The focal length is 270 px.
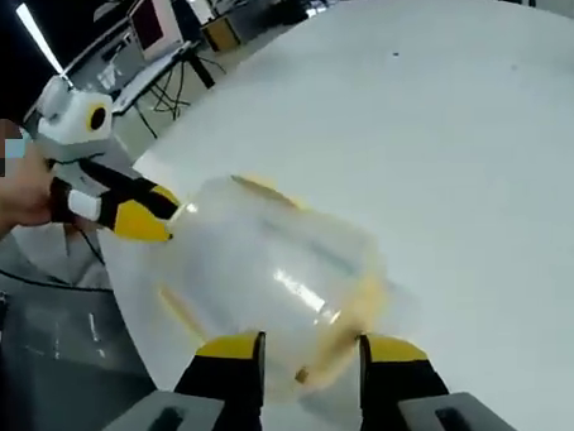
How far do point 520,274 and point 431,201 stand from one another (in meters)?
0.103

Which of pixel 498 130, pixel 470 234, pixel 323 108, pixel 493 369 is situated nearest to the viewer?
pixel 493 369

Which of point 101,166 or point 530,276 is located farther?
point 101,166

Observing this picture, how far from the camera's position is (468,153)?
220 mm

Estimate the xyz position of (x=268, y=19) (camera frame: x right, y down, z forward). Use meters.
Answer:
(-0.415, -3.730, 4.112)

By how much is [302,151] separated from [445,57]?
0.997 feet

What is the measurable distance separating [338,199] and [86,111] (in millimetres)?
261

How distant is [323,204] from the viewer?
26.4 centimetres

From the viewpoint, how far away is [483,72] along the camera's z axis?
0.903ft

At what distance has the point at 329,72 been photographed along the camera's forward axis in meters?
0.434

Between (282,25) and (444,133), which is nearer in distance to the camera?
(444,133)

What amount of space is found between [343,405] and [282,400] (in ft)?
0.158

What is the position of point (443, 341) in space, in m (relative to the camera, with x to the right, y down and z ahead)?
(0.106, 0.088, 0.147)

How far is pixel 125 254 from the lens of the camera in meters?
0.383

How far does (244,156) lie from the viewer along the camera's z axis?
37.8cm

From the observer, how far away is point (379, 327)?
174 millimetres

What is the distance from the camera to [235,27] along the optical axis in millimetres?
3849
